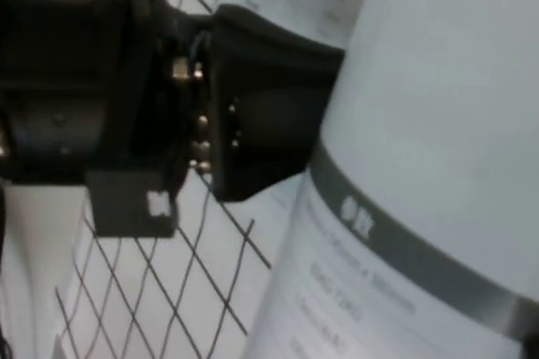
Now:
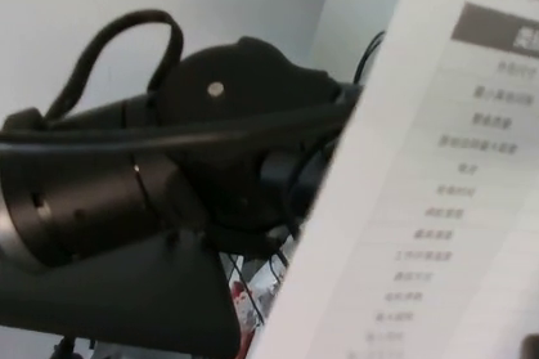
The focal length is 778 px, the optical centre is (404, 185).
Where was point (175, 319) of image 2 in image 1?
out of view
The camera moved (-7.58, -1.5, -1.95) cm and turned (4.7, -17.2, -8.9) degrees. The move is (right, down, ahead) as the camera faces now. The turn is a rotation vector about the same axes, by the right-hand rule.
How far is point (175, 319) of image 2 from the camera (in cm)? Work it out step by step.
In image 1: out of view, so can't triangulate
Depth: about 77.1 cm
